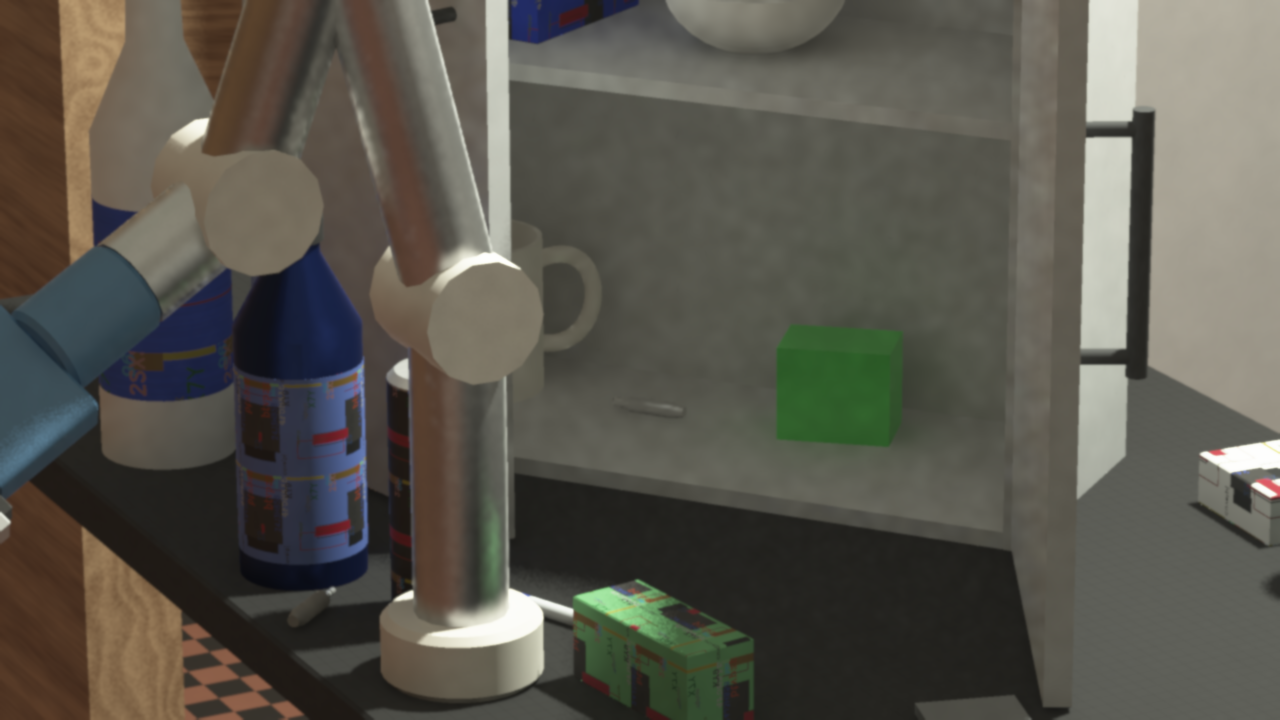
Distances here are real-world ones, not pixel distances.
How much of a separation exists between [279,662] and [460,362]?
22.5cm

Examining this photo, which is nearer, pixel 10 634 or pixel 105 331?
pixel 105 331

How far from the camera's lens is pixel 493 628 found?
8.008 ft

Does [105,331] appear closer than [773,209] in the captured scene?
Yes

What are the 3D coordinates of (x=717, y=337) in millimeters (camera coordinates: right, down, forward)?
(45, -13, 2866)

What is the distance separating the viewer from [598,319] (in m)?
2.897

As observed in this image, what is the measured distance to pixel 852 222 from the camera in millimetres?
2807

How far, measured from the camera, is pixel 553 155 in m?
2.877

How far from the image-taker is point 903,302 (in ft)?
9.214

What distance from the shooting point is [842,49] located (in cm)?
270.4

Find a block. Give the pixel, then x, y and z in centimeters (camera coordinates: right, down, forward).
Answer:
(839, 385), at (11.1, 1.4, 276.0)

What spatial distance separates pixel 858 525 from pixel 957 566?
7.8 cm

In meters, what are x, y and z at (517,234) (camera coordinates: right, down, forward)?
(-0.071, -0.073, 2.867)

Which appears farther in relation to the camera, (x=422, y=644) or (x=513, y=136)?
(x=513, y=136)

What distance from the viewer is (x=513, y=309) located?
2391 mm

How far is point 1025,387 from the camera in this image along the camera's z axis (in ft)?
8.298

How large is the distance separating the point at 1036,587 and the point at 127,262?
1.583 feet

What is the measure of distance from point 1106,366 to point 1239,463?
0.098m

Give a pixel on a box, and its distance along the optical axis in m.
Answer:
[661, 655], 2.401 m
